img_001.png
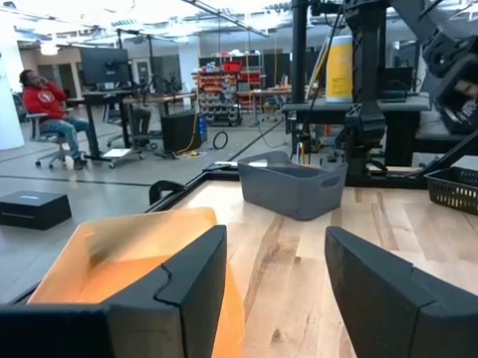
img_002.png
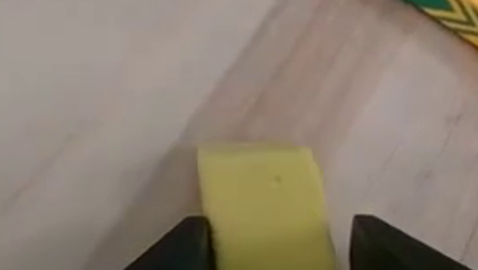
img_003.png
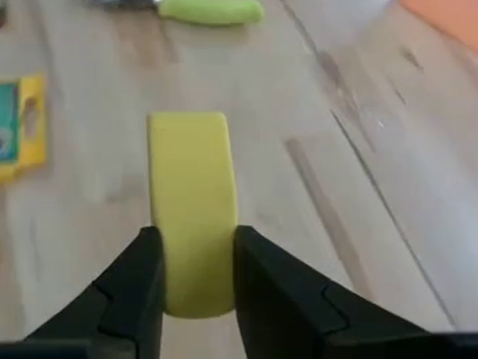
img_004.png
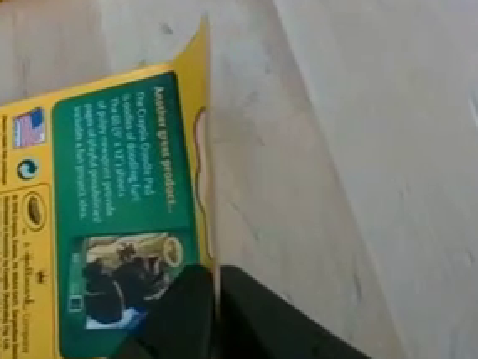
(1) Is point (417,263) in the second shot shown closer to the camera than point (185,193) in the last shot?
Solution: yes
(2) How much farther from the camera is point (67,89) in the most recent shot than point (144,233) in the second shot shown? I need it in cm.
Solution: 2 cm
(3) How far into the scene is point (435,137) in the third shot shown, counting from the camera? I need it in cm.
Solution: 33 cm
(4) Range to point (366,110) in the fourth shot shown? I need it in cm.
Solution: 13 cm
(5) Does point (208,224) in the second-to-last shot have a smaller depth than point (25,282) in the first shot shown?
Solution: yes
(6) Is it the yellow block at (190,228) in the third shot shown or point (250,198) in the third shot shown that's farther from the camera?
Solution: point (250,198) in the third shot shown
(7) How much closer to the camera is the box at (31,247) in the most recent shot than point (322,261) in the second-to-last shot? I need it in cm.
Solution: 15 cm
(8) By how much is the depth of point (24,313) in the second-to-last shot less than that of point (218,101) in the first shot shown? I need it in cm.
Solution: 440 cm
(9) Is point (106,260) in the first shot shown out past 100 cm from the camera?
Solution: no
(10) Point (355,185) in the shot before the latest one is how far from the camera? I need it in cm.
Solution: 30 cm
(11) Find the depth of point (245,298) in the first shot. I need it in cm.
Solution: 40 cm
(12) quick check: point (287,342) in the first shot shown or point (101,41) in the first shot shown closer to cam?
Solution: point (287,342) in the first shot shown
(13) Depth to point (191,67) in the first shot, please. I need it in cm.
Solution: 470 cm
